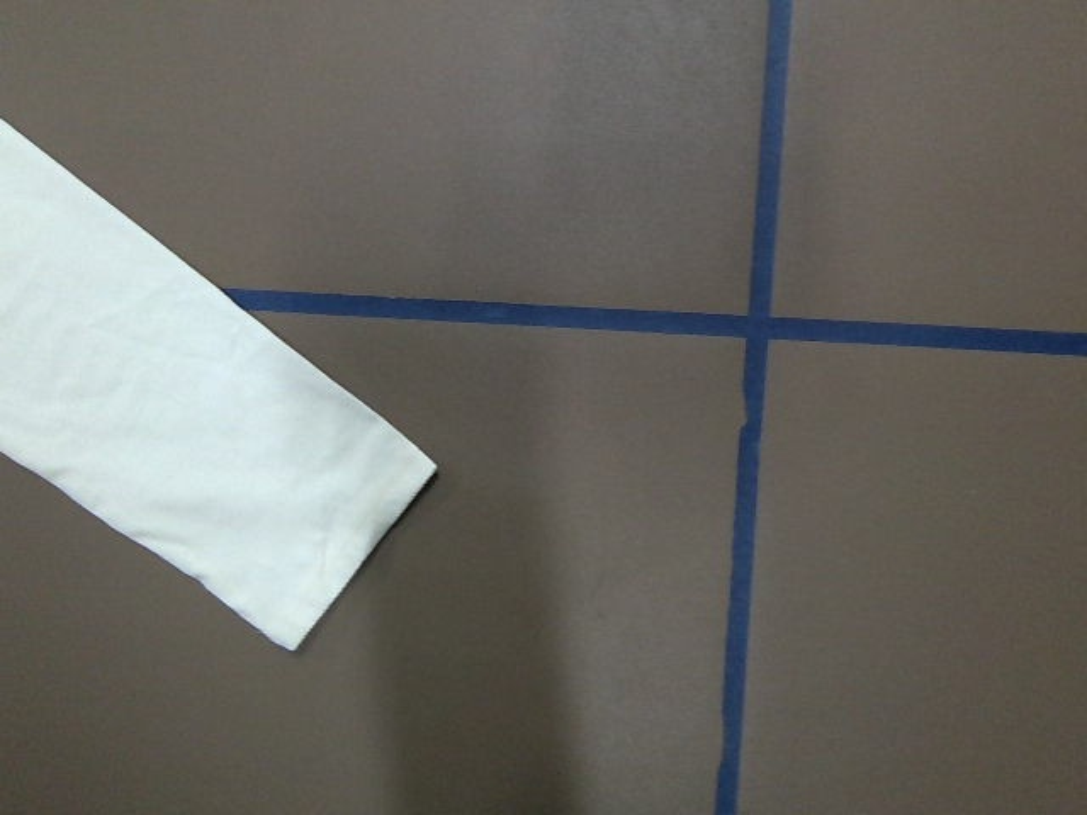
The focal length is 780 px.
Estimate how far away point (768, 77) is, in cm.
35.0
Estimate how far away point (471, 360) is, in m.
0.369
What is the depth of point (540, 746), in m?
0.373
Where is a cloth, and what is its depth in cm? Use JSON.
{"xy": [153, 399], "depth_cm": 38.4}
